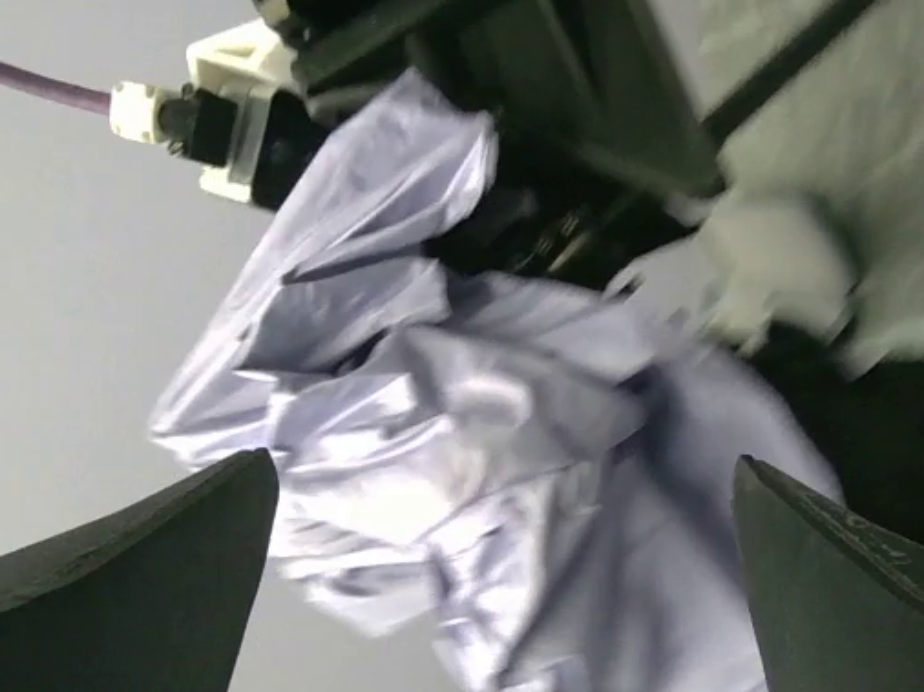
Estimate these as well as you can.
Operator: Give me the fingertip distance to the canopy at (492, 435). I need it in centimeters. Return JSON.
Robot: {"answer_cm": 4.9}
